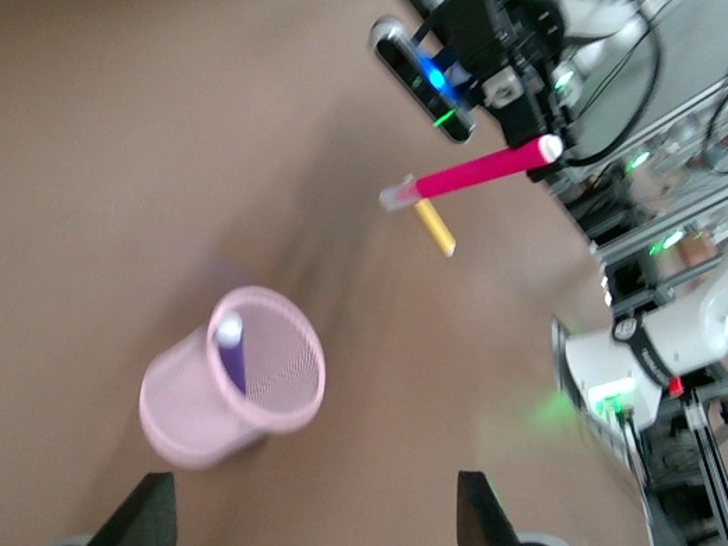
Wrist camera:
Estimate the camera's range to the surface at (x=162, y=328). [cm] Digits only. 40.9
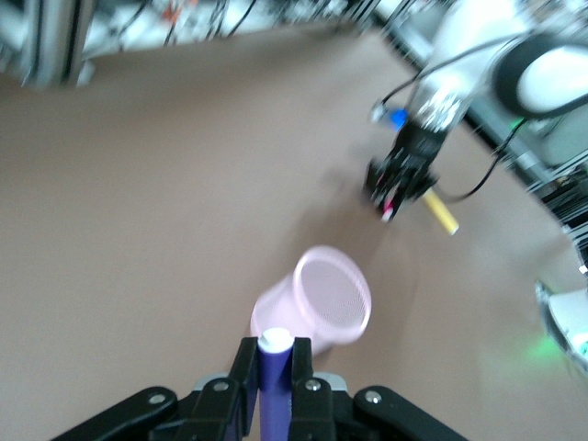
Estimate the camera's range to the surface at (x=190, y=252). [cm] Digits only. 38.0
